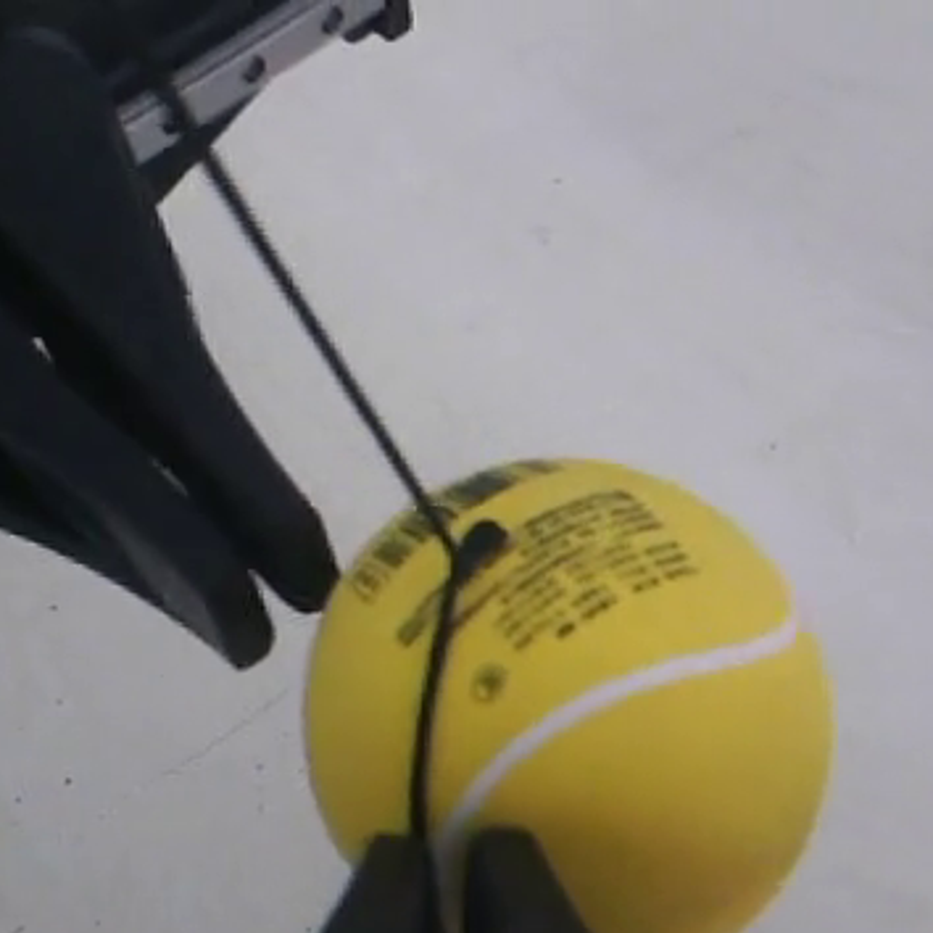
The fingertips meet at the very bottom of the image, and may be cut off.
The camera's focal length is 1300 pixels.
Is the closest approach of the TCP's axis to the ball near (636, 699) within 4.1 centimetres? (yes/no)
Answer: Yes
